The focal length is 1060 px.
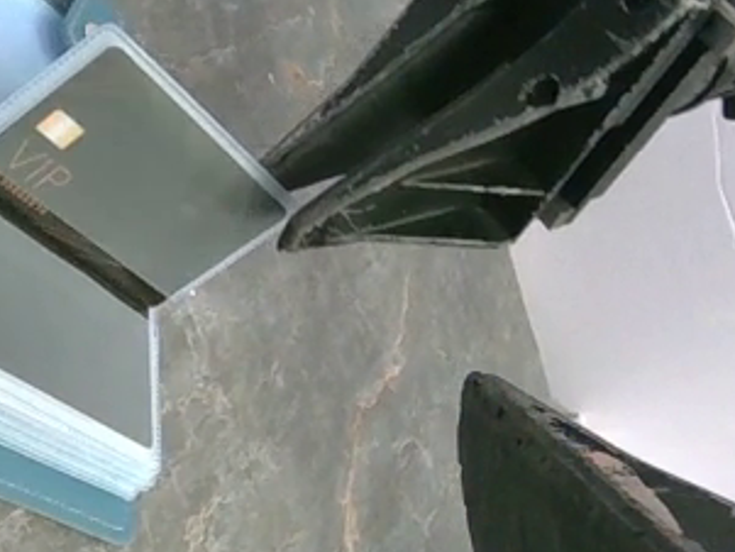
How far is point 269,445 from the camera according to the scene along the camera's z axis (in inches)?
15.69

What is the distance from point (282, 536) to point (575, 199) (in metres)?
0.162

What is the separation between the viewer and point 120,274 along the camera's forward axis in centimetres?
30.7

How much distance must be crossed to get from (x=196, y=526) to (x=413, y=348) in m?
0.221

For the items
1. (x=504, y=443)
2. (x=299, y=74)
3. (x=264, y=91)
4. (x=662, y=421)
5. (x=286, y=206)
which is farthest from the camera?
(x=662, y=421)

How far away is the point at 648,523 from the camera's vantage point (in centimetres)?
9.7

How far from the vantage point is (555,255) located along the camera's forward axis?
2.473ft

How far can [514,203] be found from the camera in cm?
33.5

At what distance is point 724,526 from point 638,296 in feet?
2.198

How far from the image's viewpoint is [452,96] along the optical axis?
321 mm

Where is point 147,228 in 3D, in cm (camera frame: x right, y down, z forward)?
(-6.4, -1.4, 30.0)

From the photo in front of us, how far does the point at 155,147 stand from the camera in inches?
11.11

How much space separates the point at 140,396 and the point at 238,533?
0.283 ft

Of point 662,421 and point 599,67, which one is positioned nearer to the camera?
point 599,67

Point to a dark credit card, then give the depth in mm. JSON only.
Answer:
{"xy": [113, 172], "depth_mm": 282}

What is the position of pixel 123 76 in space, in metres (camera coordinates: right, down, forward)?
(-0.063, -0.051, 0.263)

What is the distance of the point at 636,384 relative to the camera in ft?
2.529

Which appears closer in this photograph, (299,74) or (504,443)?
(504,443)
